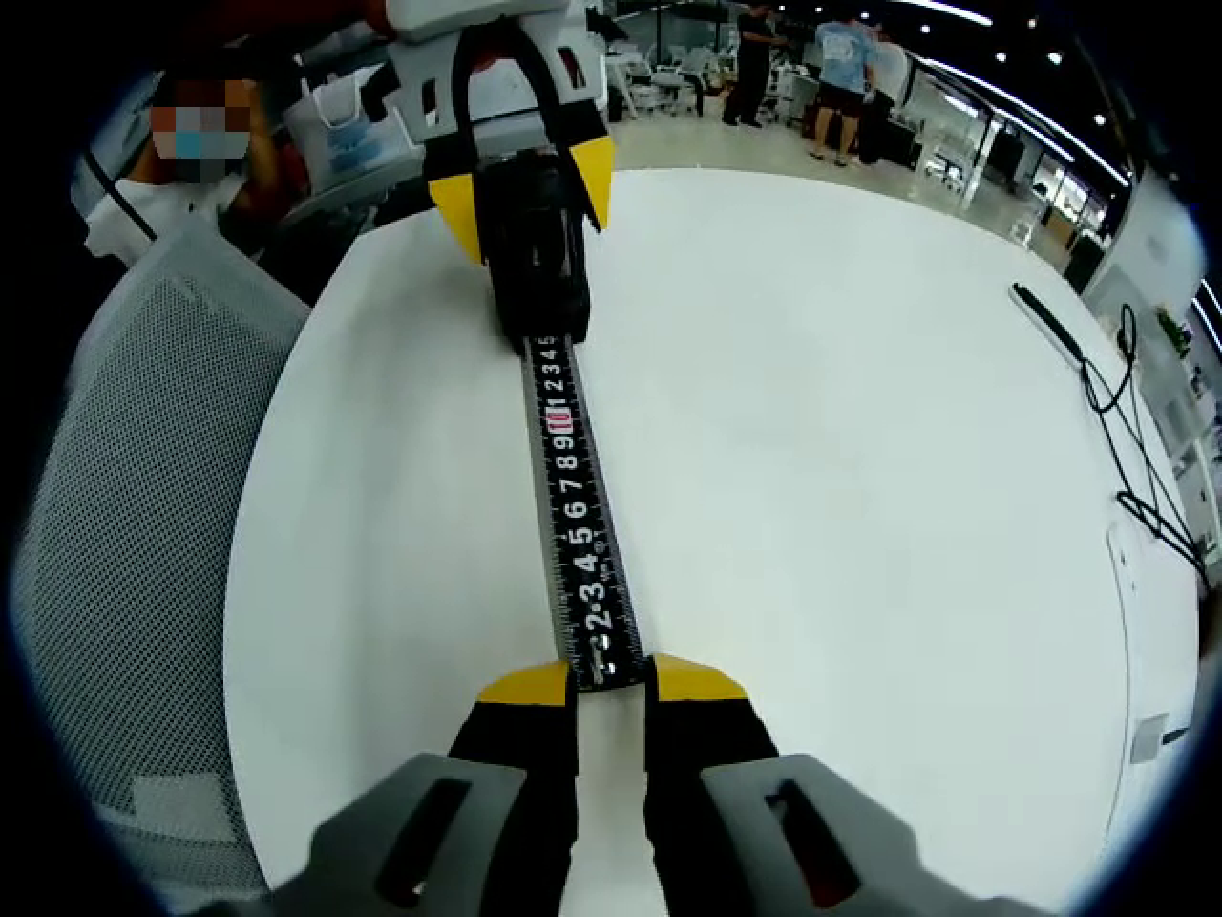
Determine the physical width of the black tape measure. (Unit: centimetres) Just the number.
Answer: 2.5
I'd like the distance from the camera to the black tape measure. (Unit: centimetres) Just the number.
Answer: 12.4
